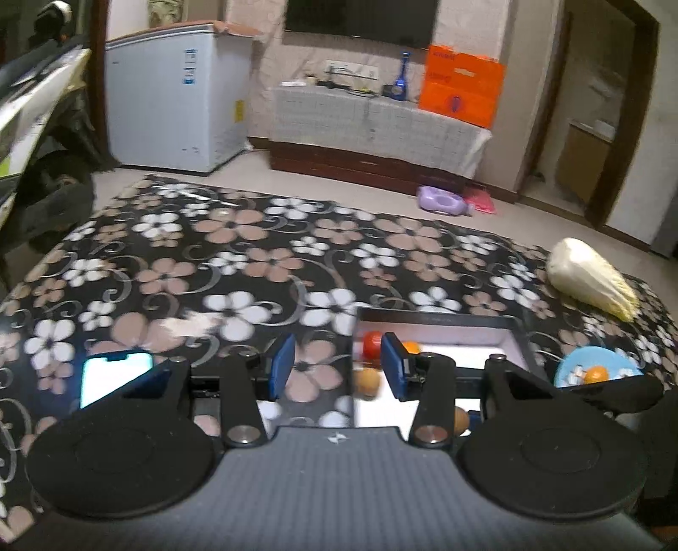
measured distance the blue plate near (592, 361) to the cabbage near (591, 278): 0.5 ft
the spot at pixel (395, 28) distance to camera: 5.0 ft
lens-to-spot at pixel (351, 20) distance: 5.0 ft
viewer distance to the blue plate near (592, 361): 0.9 ft
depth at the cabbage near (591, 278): 1.2 ft
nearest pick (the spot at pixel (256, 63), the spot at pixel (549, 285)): the spot at pixel (549, 285)
